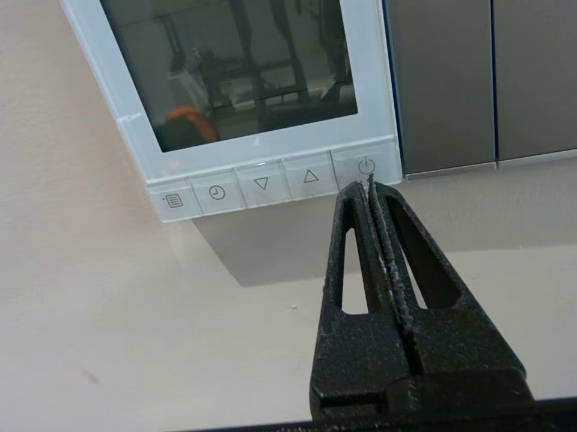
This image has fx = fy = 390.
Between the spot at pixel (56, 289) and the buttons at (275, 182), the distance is 0.123 m.
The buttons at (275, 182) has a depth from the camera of 0.125 m.
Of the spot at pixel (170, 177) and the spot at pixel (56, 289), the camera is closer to the spot at pixel (170, 177).
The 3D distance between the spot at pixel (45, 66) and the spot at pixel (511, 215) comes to 0.170 m.
